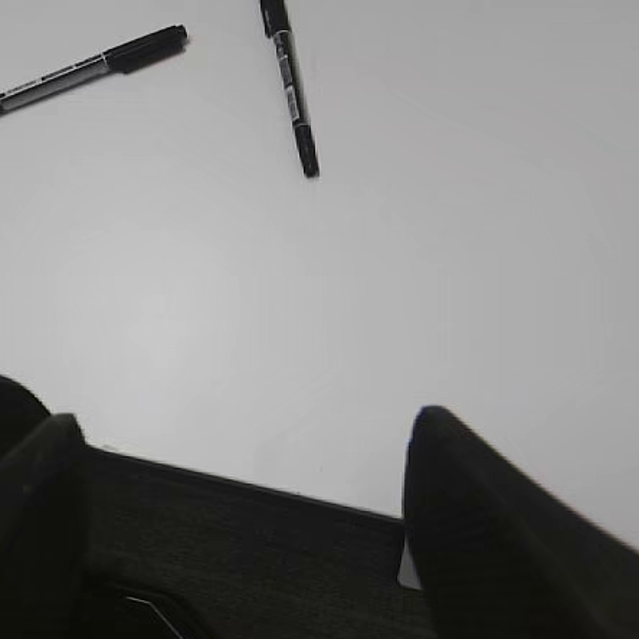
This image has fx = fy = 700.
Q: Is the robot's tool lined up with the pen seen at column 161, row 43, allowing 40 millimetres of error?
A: No
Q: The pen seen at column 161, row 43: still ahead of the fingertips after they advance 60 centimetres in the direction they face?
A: No
